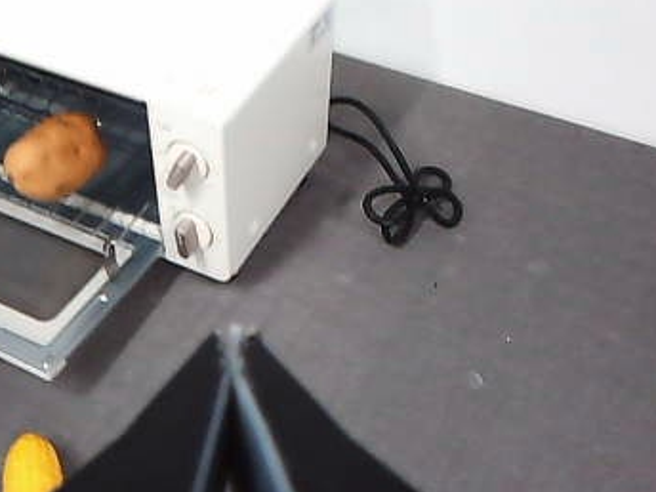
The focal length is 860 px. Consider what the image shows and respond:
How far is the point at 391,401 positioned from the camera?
0.692 meters

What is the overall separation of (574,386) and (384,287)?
6.76 inches

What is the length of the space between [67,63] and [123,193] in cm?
13.8

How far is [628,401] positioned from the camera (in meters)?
0.709

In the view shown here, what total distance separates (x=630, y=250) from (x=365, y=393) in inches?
11.72

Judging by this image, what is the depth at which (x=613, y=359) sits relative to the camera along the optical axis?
736 millimetres

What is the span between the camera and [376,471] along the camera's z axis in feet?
0.304

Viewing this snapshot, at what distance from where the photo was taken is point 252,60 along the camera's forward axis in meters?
0.645

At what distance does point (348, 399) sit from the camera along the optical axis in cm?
69.0

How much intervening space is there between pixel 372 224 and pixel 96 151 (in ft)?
0.897

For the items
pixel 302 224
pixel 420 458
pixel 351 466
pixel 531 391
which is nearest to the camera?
pixel 351 466

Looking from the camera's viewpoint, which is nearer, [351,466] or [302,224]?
[351,466]

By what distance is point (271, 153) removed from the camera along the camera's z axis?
711 mm

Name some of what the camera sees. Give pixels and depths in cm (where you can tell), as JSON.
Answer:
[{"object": "black cord", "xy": [403, 191]}, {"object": "yellow corn cob", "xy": [33, 475], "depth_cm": 58.9}, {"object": "cream-white oven", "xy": [184, 41], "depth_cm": 65.8}, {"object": "tan-brown potato", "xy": [54, 153], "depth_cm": 66.9}]

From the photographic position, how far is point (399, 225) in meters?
0.810

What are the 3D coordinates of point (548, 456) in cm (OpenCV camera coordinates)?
(16.1, 15.5, 67.1)

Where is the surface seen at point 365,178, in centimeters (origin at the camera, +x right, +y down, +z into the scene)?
(3.7, -6.8, 86.8)

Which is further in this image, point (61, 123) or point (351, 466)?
point (61, 123)
